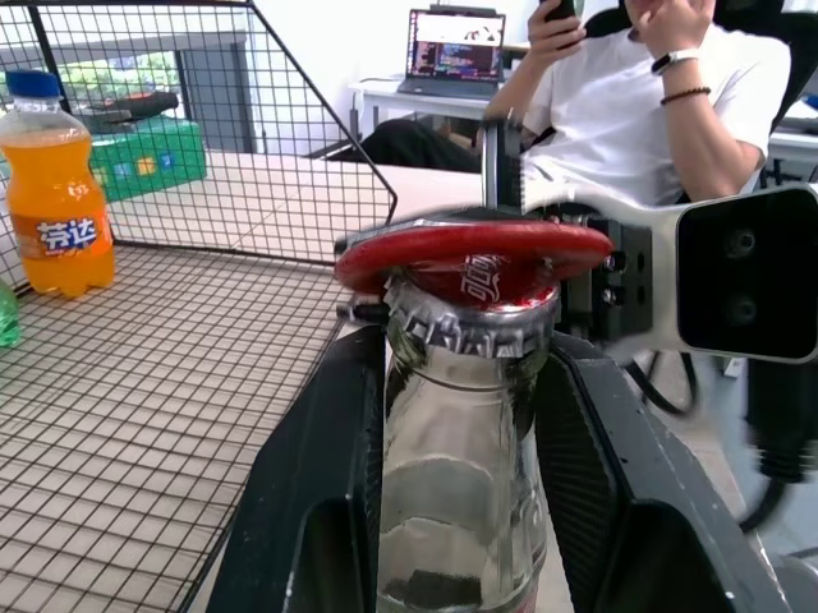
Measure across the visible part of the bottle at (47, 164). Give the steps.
Physical size ≈ 15.6 cm
Edge pixels: (25, 70), (78, 295)
Size in pixels = √((78 − 25)² + (295 − 70)²) = 231 px
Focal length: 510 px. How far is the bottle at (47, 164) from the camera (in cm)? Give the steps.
Depth = focal length × physical size / size in pixels = 510 × 15.6 / 231 = 34.4 cm
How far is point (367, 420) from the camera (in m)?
0.067
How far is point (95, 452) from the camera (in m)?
0.261
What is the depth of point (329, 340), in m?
0.348
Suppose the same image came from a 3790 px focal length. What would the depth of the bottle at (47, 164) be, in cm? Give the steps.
Depth = focal length × physical size / size in pixels = 3790 × 15.6 / 231 = 255.9 cm
